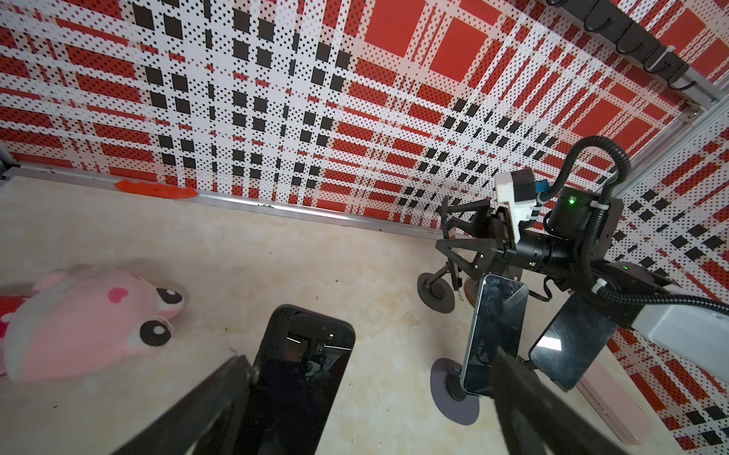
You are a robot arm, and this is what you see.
Determine whether the pink plush located at 86,322 or the small phone stand located at 436,293 is closer to the camera.
A) the pink plush
B) the small phone stand
Answer: A) the pink plush
If you measured from the camera, how much farther would point 278,173 be than point 176,27?
A) 0.186 m
B) 0.114 m
Answer: A) 0.186 m
What's the camera's distance to point 616,413?
A) 0.671 m
B) 0.282 m
C) 0.435 m
Answer: C) 0.435 m
distance point 150,91 and point 616,413
A) 0.481 m
B) 0.892 m
Answer: B) 0.892 m
Give me the direct distance from the small phone stand located at 436,293 to the pink plush located at 86,322.
A) 2.051 m
B) 0.475 m
C) 0.987 m
Answer: B) 0.475 m
which is deeper point 150,91 or point 557,93
A) point 150,91
B) point 557,93
Answer: B) point 557,93
is point 257,267 more distant from the lens than point 662,142
A) Yes
B) No
Answer: B) No
How far apart are point 662,142 and point 278,173 in real space, point to point?
A) 0.852 m
B) 0.445 m
Answer: A) 0.852 m
